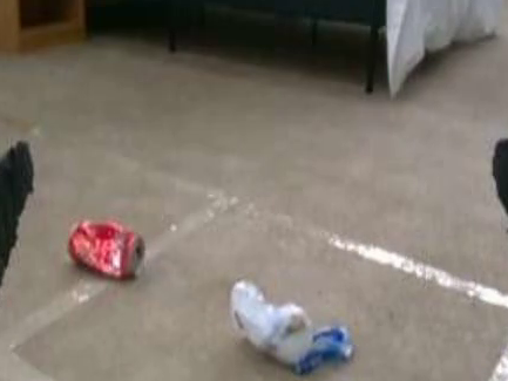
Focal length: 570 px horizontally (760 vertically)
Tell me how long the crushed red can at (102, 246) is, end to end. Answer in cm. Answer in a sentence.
Physically, the crushed red can at (102, 246) is about 14.0 centimetres in length.
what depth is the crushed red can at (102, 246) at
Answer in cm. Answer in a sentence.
From the lens, the crushed red can at (102, 246) is about 103.5 centimetres away.
